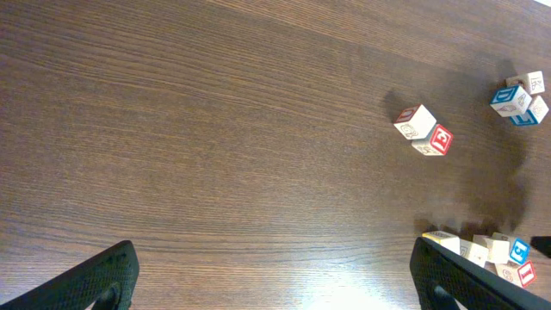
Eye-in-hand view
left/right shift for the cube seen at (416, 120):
right: 17.0 centimetres
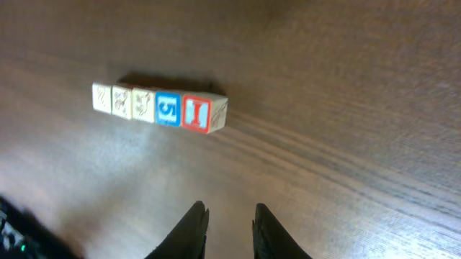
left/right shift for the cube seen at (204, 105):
left: 2.1 centimetres
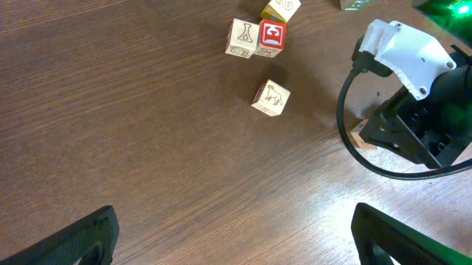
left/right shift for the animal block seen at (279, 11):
right: 4.9 centimetres
